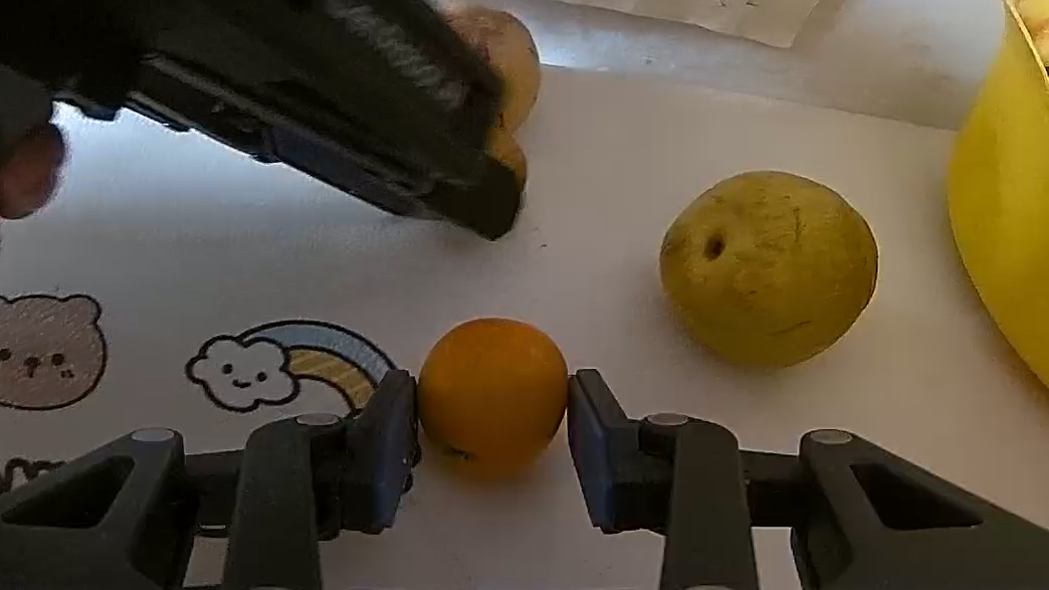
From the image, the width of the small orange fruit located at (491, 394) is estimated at 2.9cm.
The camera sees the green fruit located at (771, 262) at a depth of 17.3cm.
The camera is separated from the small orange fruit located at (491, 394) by 13.1cm.
